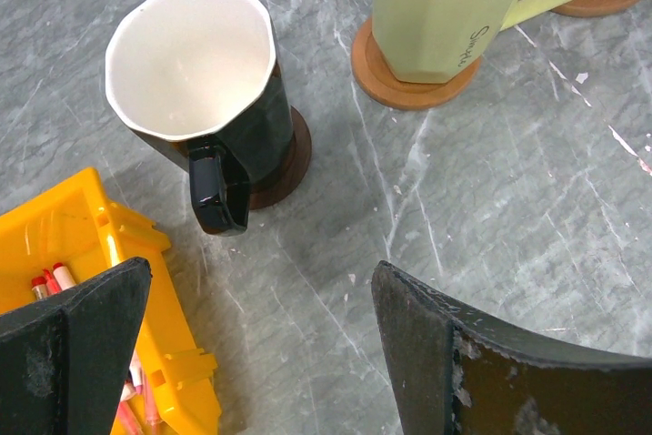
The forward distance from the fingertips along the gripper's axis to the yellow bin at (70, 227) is 7.3 cm.
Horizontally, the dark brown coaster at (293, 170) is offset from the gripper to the right.
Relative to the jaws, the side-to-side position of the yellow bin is 12.7 cm to the left.
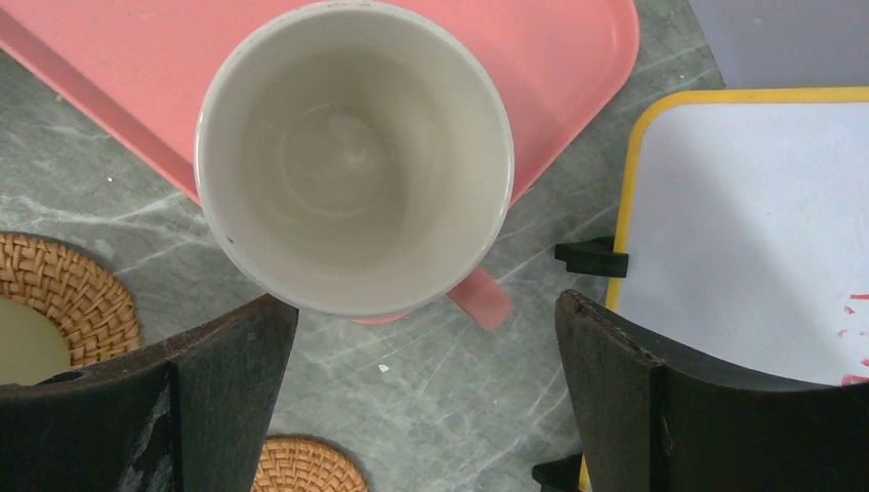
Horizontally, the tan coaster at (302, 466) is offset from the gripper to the left.
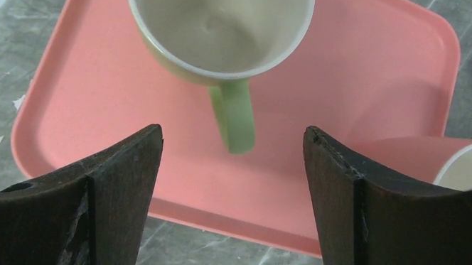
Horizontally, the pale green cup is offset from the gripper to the left.
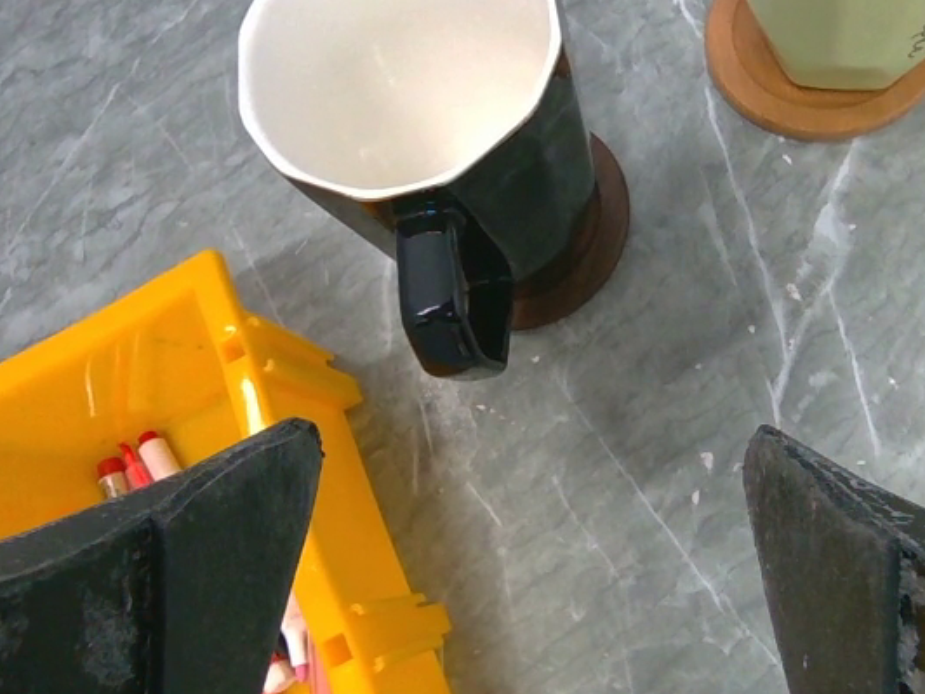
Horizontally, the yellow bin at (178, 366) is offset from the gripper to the left.
